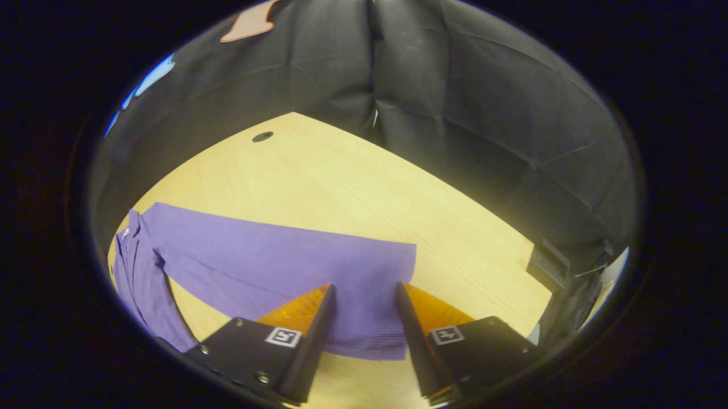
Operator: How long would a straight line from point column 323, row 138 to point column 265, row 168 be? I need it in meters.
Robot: Straight line: 0.127 m.
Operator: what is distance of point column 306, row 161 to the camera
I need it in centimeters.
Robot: Approximately 26.7 cm.
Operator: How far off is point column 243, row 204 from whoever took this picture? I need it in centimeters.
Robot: About 20.8 cm from the camera.
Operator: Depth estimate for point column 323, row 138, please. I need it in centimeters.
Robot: 31.9 cm.
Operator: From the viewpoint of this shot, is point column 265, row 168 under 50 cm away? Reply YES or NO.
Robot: YES.
